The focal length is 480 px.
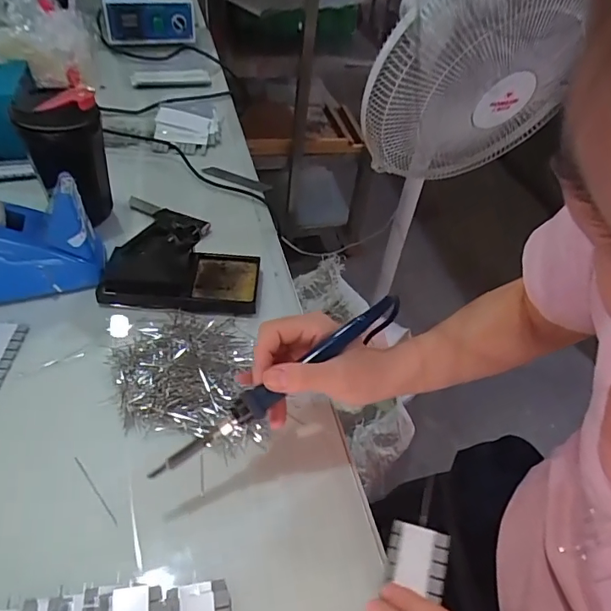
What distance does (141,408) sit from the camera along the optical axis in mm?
403

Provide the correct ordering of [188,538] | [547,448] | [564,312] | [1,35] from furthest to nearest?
[547,448]
[1,35]
[564,312]
[188,538]

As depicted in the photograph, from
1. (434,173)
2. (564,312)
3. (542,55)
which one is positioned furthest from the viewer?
(434,173)

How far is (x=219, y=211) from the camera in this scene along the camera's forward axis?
0.61m

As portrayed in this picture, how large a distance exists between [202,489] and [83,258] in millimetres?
263

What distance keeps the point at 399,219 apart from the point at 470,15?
0.52 metres

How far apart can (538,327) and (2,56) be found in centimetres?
74.8

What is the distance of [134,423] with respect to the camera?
1.300 ft

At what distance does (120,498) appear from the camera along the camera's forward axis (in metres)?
0.36

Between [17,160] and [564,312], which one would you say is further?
[17,160]

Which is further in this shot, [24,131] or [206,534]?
[24,131]

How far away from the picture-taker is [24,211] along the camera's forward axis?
0.47m

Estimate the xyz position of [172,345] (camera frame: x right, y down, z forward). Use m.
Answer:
(-0.125, 0.038, 0.448)

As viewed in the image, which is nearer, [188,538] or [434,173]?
[188,538]

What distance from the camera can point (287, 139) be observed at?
57.20 inches

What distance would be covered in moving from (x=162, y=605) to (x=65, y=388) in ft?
0.65

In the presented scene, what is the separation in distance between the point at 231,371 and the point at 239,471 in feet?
0.31

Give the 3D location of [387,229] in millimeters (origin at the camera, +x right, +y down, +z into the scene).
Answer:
(219, -203, 1289)

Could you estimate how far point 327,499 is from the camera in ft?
1.20

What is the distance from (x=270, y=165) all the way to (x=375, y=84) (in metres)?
0.82

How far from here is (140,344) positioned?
447 mm

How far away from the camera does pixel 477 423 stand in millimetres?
1368

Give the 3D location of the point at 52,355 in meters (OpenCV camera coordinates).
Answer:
(-0.232, 0.046, 0.438)
